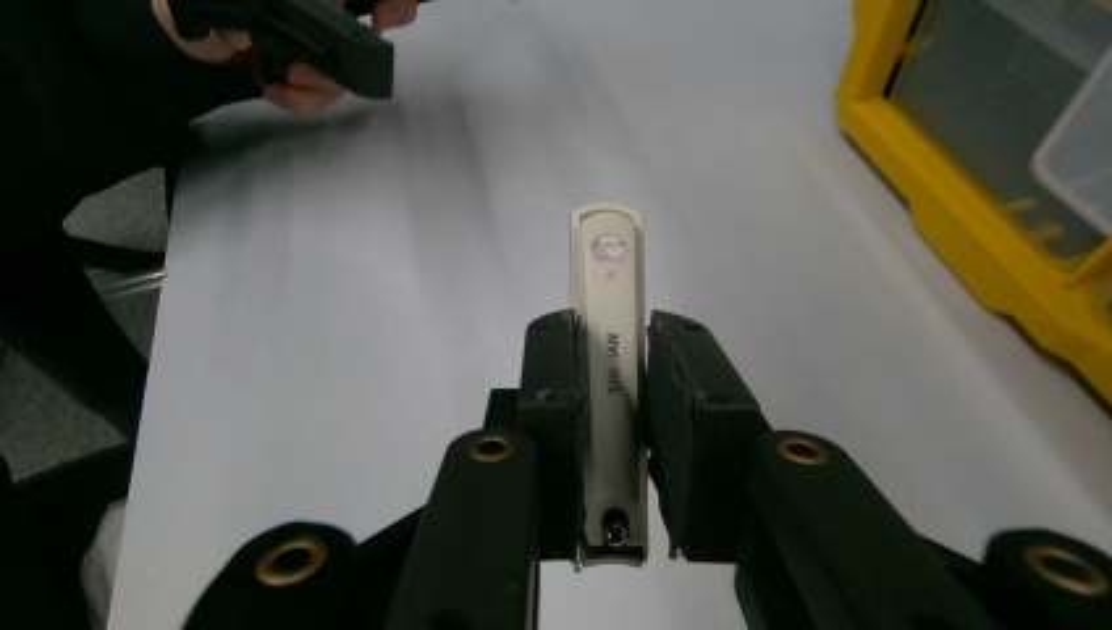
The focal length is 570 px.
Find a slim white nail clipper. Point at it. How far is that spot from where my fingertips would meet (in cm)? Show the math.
Where the fingertips would meet: pixel (600, 348), depth ~ 11.2 cm
Slim white nail clipper: pixel (607, 227), depth ~ 9.7 cm
Forward = object depth - fingertip depth = 9.7 - 11.2 = -1.5 cm
Right of the fingertips ~ 0.0 cm
Down from the fingertips ~ -2.1 cm
Straight-line distance = sqrt(forward**2 + right**2 + down**2) = sqrt((-1.5)**2 + 0.0**2 + (-2.1)**2) = 2.6 cm
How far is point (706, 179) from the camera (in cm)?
29.2
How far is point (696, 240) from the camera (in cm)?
27.1
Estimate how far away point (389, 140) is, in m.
0.337
